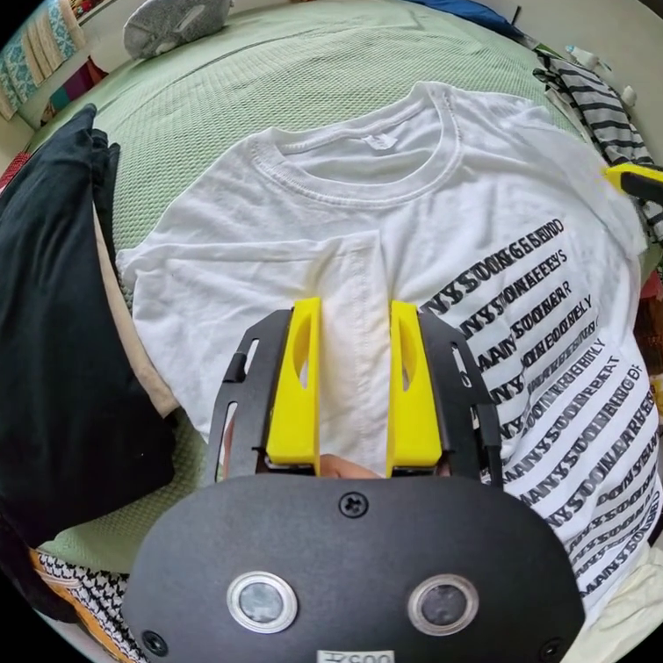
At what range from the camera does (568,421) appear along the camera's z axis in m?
0.153

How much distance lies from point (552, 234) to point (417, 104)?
24.3 centimetres

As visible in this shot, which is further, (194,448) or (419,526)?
(194,448)

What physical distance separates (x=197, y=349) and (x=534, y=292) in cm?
30.1

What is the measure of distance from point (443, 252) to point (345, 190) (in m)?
0.108

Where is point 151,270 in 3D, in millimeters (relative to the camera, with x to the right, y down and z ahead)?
(-170, -54, 193)

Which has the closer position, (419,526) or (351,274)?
(419,526)

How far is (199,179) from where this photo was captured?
0.205 m

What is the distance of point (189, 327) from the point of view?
186 millimetres

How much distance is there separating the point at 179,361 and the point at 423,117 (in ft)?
1.240

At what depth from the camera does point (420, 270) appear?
0.627 ft

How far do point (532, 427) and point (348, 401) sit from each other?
176 mm

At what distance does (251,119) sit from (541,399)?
18.29 inches

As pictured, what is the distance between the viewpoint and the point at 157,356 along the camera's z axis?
0.568 feet

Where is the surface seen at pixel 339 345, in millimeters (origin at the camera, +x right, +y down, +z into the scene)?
(6, 10, 182)

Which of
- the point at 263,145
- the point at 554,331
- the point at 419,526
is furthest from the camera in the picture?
the point at 263,145

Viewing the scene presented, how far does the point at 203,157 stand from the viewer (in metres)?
0.231

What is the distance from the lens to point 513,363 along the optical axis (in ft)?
0.558

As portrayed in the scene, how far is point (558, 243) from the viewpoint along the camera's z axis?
0.604 feet

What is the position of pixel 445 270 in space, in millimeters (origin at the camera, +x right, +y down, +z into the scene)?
(96, -52, 189)

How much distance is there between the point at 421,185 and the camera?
0.208 meters

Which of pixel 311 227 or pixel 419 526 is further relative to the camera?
pixel 311 227

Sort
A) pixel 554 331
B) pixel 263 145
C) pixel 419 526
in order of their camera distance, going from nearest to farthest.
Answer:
pixel 419 526
pixel 554 331
pixel 263 145
